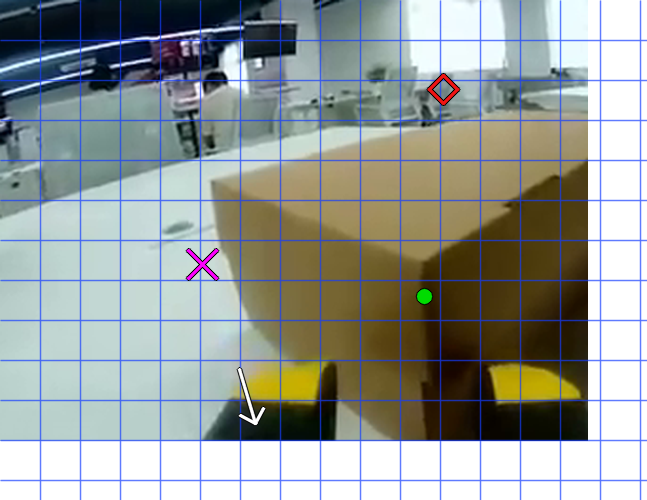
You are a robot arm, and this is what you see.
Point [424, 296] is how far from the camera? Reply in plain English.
From the lens, point [424, 296] is about 93 mm away.
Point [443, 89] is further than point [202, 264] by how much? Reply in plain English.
In this image, point [443, 89] is behind point [202, 264] by roughly 3734 mm.
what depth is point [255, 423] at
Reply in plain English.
The distance from the camera to point [255, 423] comes out to 83 mm.
